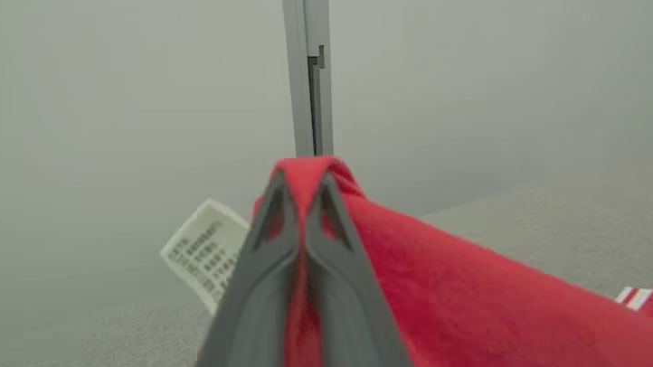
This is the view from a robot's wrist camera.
Given pixel (3, 47) and pixel (264, 120), return the one closer to the camera.
Pixel (3, 47).

Report the depth value at pixel (61, 53). No need to be exact.
50 cm.

How far away from the viewer does pixel (156, 361) sit? No need to be exact.
30 cm.

What is the distance between the camera and pixel (531, 233)? No need to be exact.
39 cm.

From the camera's point of view, which is nearer: pixel (433, 50) or pixel (267, 9)?
Pixel (267, 9).

